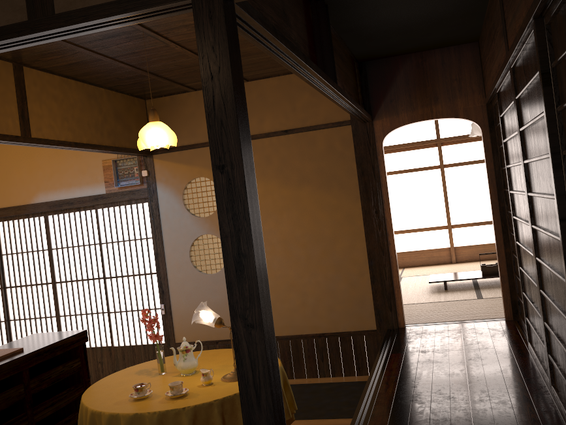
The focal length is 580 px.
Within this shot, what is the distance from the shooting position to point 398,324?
5.56m

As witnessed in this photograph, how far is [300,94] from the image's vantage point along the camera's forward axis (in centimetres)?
571

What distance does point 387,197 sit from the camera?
218 inches

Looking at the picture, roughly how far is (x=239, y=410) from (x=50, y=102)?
2.88m

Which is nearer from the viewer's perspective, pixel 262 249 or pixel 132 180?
pixel 262 249

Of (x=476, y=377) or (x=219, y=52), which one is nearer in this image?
(x=219, y=52)

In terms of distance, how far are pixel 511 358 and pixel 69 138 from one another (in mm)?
3882

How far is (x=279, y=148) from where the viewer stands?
579 cm

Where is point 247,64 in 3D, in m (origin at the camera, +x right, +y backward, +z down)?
(-0.32, -5.18, -1.33)

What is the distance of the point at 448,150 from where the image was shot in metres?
13.5

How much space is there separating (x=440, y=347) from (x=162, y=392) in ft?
7.54

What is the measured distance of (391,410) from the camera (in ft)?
11.6

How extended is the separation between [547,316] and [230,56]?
2.56 meters

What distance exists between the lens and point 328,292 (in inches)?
226

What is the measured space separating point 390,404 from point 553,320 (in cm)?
112

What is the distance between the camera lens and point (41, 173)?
6.56 meters

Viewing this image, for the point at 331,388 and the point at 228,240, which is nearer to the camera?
the point at 228,240

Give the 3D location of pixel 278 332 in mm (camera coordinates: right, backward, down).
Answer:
(-44, -5892, 1213)

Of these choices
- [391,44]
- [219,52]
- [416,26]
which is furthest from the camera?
[391,44]

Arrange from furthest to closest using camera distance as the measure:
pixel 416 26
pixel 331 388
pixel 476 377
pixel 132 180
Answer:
pixel 132 180
pixel 331 388
pixel 416 26
pixel 476 377

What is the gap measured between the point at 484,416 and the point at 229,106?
245 centimetres

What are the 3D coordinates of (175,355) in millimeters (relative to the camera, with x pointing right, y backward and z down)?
(-726, -3968, 965)

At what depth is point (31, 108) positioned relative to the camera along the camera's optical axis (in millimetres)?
4445
